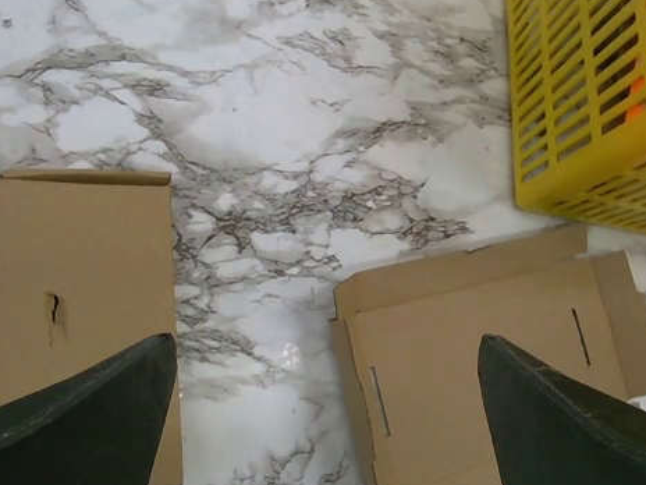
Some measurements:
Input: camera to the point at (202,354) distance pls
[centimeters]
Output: That's 35.8 centimeters.
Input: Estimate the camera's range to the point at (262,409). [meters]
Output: Roughly 0.359 meters.
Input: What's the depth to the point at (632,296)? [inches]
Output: 18.8 inches from the camera.
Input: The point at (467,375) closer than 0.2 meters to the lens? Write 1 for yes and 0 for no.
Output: 0
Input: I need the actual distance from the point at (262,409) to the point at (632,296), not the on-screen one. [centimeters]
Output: roughly 34.7 centimeters
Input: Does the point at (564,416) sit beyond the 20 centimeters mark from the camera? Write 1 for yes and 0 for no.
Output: 0
